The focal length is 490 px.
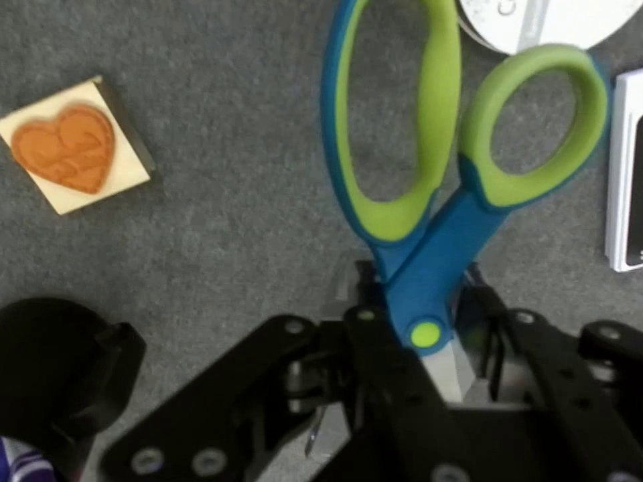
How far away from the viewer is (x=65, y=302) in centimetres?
29.8

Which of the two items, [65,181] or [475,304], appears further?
[65,181]

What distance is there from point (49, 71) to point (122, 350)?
143 millimetres

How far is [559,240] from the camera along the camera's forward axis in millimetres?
305

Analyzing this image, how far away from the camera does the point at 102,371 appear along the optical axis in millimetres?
247

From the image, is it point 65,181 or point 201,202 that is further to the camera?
point 201,202

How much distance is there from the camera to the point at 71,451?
22.6 cm

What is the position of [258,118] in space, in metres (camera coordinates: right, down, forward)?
(-0.032, -0.063, 0.254)

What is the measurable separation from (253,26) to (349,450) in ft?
0.673

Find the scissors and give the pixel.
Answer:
(442, 247)

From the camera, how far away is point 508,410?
9.5cm

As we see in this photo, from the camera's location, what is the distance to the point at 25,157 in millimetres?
232

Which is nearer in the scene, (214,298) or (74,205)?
(74,205)

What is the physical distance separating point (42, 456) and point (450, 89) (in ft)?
0.729

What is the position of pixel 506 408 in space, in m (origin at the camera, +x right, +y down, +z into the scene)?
(0.036, 0.033, 0.096)

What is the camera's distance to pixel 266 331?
0.388ft

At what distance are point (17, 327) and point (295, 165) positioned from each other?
17.4 cm

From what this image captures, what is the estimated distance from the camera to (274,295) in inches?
12.19
